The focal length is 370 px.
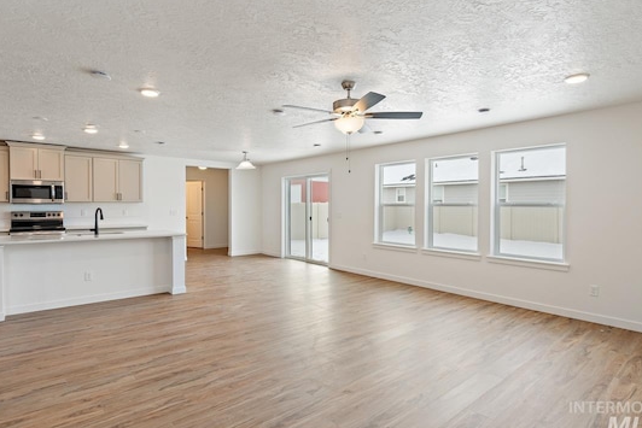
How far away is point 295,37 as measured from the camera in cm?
252

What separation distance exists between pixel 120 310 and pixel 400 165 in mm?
4998

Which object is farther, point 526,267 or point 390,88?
point 526,267

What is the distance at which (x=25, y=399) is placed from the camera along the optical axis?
2567 millimetres

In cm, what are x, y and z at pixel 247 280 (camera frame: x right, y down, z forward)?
(-132, 120, 666)

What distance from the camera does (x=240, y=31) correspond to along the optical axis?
2.45 m

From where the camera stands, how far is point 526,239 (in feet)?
16.5

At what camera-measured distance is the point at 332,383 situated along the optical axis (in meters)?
2.82

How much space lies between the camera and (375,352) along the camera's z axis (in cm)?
341

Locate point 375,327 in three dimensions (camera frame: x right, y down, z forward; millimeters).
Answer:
(617, 1271, 4112)

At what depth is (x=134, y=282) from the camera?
213 inches

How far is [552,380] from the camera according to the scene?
9.42 ft

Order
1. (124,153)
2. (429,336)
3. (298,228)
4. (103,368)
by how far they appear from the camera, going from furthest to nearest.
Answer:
(298,228)
(124,153)
(429,336)
(103,368)

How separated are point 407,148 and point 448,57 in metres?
3.59

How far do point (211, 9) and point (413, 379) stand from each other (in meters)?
2.96

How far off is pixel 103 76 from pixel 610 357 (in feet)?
17.0

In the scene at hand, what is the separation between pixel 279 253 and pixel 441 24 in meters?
7.73

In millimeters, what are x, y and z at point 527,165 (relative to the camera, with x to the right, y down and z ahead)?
(2838, -663, 5007)

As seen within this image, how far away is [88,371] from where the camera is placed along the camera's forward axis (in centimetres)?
299

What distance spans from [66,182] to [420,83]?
679 centimetres

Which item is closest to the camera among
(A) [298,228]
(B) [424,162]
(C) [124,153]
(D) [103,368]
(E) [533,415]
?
(E) [533,415]

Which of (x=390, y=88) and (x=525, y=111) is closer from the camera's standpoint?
(x=390, y=88)
